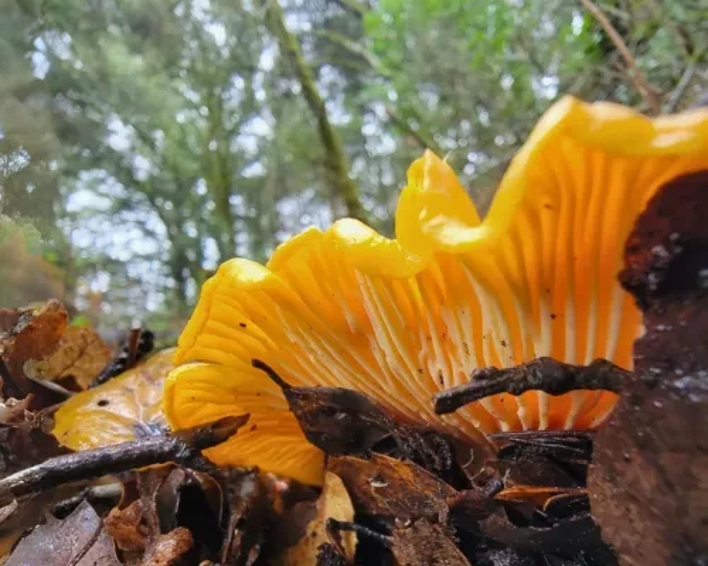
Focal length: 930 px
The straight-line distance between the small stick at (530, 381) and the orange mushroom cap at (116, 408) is 4.0 inches.
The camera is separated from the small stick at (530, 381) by 4.8 inches.
